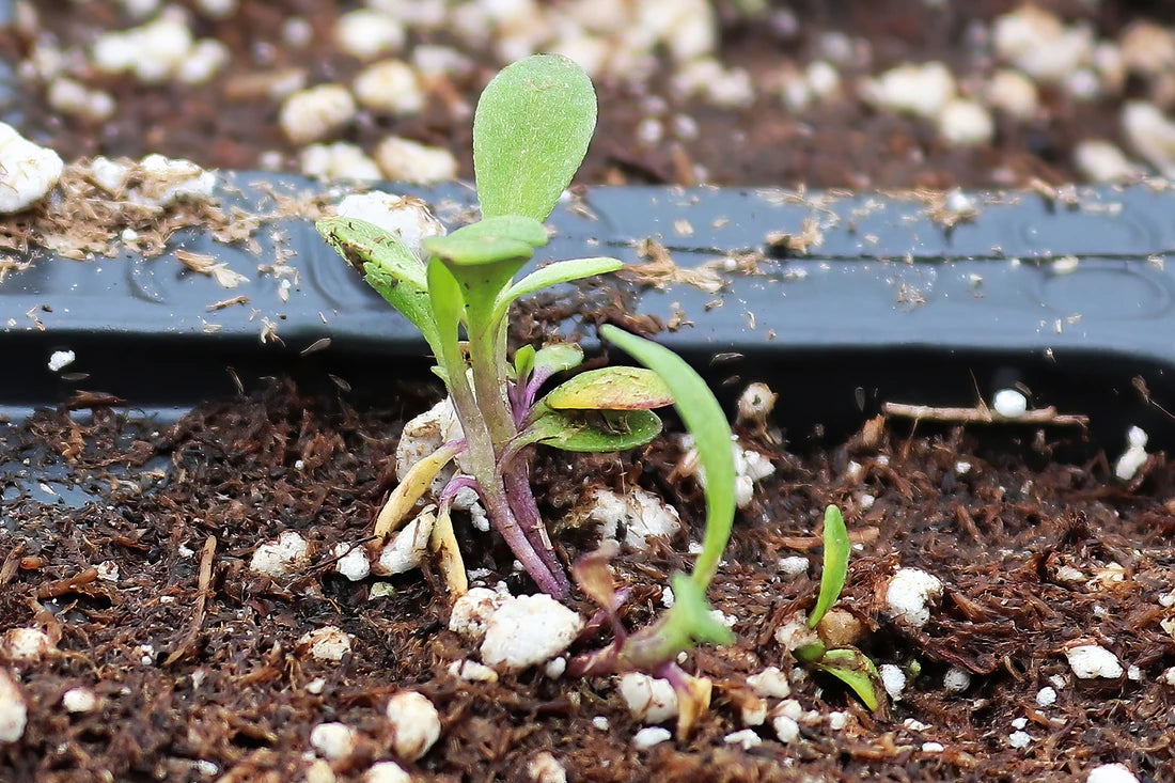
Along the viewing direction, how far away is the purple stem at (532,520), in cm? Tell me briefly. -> About 11.5cm from the camera.
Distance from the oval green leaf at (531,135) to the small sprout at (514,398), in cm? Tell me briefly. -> Estimated: 1.8cm.
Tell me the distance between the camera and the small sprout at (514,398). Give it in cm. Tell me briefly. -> Its depth is about 11.8cm.
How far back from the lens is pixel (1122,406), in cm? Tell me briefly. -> 13.3cm, roughly.
